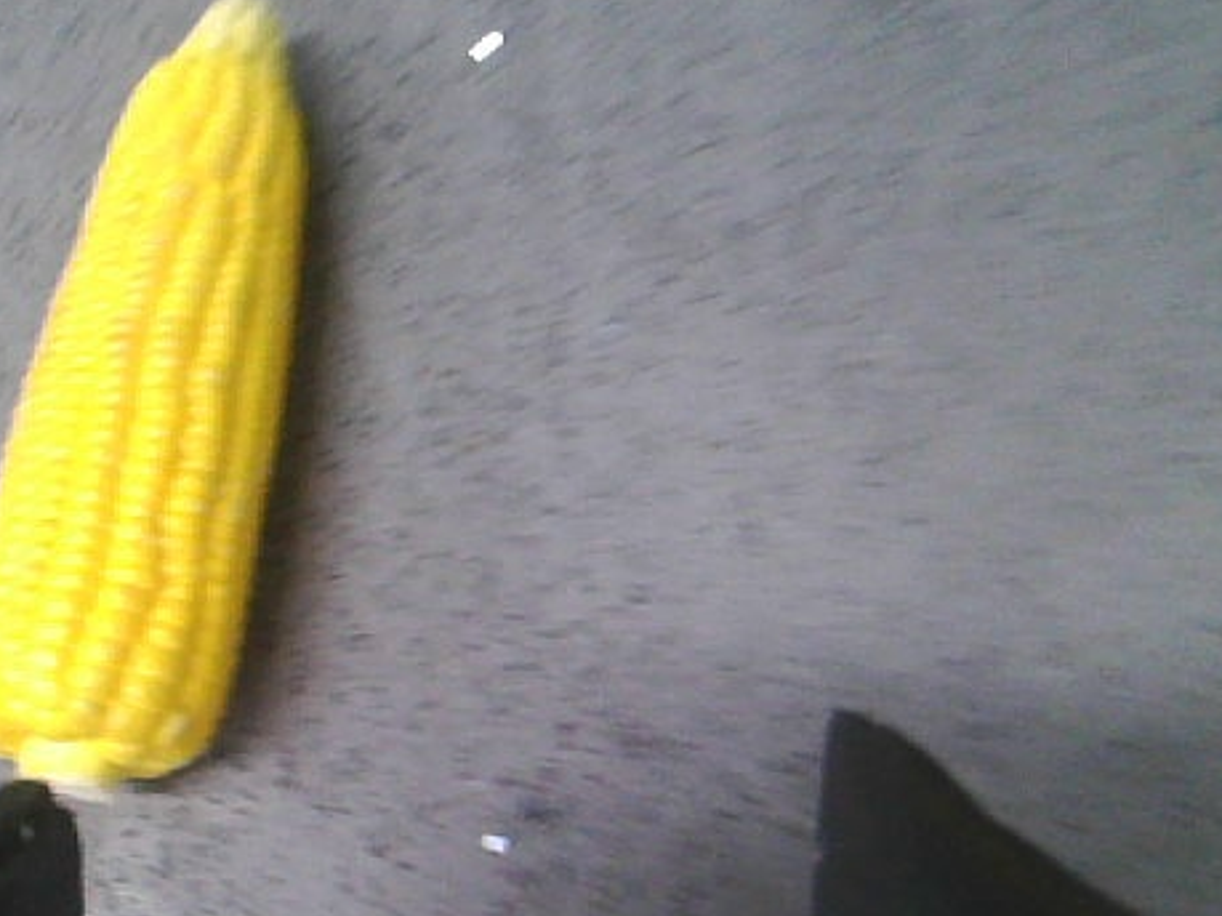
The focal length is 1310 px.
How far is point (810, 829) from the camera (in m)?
0.239
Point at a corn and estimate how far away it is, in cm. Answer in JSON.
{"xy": [99, 629], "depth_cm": 22.5}
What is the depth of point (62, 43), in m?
0.347
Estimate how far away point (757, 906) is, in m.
0.235
